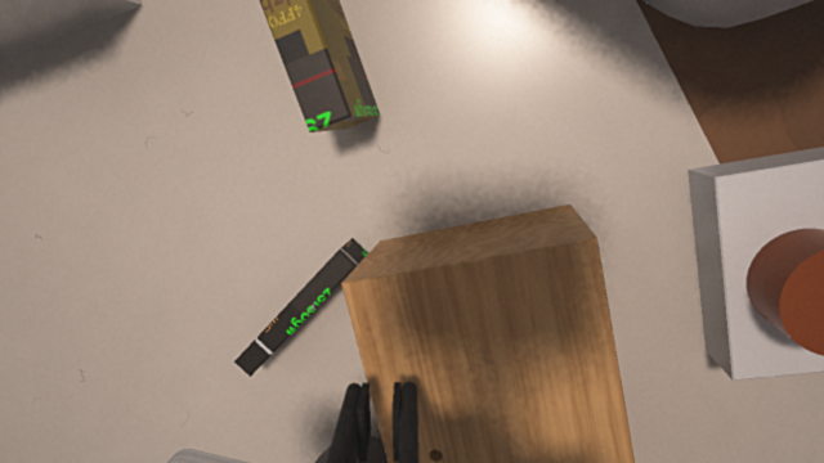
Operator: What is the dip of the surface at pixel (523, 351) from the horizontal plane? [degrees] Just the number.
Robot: 0
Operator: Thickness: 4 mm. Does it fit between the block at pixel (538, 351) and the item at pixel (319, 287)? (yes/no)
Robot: Yes.
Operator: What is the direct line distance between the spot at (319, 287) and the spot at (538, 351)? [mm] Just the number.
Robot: 82
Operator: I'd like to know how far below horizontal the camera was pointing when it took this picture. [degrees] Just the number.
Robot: 75
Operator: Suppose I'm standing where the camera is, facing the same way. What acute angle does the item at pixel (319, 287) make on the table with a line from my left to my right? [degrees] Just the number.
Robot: 47
